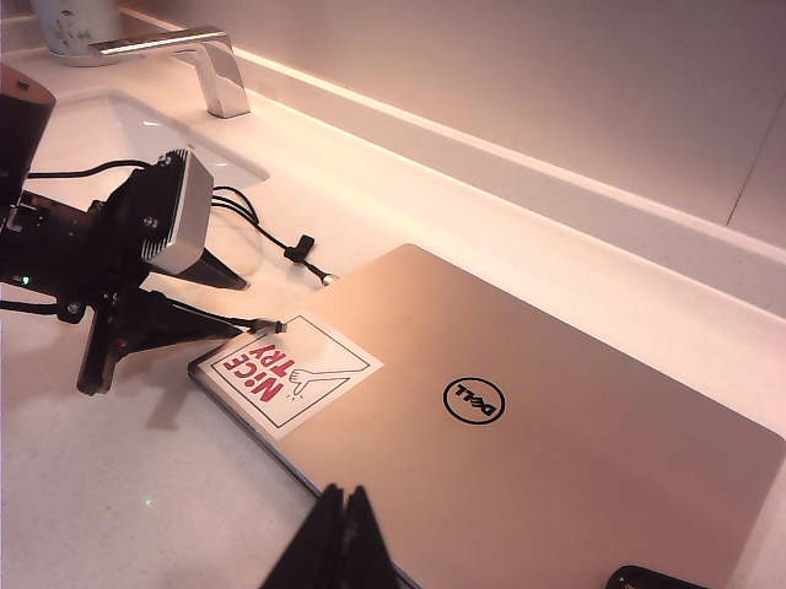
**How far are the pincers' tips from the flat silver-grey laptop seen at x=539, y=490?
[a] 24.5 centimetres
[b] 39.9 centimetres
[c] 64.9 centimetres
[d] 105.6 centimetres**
a

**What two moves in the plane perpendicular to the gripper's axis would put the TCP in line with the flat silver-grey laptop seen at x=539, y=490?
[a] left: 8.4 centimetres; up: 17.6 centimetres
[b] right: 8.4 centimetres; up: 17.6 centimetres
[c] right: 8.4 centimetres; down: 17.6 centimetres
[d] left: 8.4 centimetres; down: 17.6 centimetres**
c

